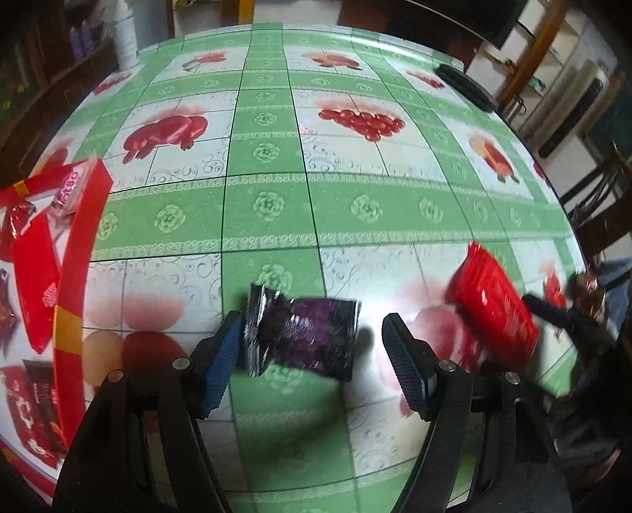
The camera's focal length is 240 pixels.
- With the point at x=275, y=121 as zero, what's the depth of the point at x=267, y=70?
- about 2.0 inches
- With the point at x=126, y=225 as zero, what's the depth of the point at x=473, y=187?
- about 2.8 inches
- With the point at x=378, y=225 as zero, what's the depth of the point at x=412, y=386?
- about -3.4 inches
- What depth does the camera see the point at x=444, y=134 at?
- about 9.4 inches
